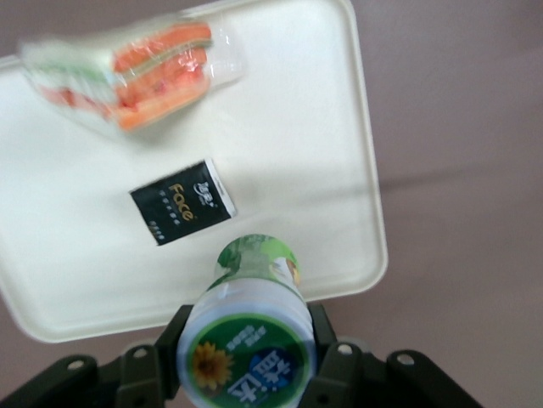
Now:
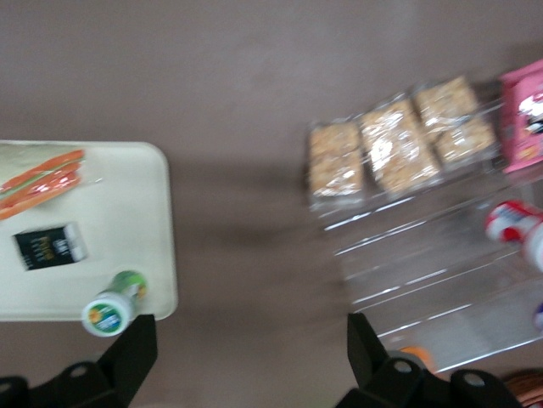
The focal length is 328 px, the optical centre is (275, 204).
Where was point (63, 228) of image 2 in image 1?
[200, 165]
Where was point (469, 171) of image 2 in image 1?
out of view
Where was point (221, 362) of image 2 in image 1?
[455, 343]
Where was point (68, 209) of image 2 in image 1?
[197, 139]
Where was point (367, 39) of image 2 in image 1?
out of view
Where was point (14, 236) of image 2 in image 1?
[131, 195]
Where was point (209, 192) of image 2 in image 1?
[424, 55]
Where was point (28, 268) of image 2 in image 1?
[158, 242]
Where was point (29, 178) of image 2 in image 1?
[151, 54]
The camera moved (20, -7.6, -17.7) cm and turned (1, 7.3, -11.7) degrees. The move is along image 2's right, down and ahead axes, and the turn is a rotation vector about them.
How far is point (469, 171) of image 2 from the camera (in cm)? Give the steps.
In image 1: out of view, so can't triangulate
Estimated depth ≈ 45.8 cm
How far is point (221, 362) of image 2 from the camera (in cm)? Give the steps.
In image 1: (455, 343)
Lens distortion: small
Without the rotation = (455, 343) rotated by (-1, -7.3, 11.7) degrees = (375, 370)
Shift in x = 375 - 221 = 154 px
Pixels from centre = 375 - 275 = 100 px
Depth = (focal length * move right - pixels from centre * move ahead) / shift = (328 * 20 - 100 * (-17.7)) / 154 = (6560 - (-1770)) / 154 = 8330 / 154 = 54.1 cm
